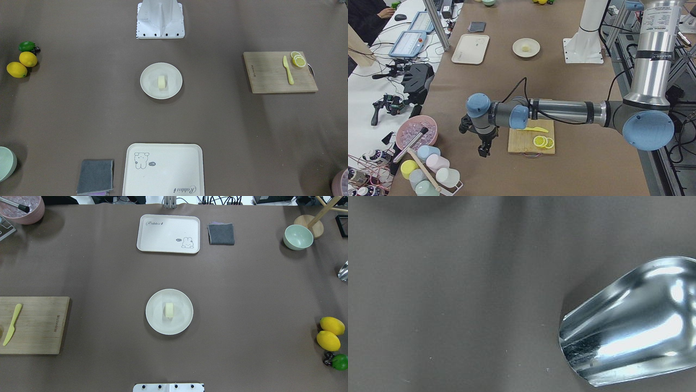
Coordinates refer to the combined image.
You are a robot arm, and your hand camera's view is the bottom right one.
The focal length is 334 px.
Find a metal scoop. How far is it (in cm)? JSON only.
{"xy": [648, 319], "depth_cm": 29.9}
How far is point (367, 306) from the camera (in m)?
0.33
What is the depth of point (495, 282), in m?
0.33
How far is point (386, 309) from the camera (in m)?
0.33
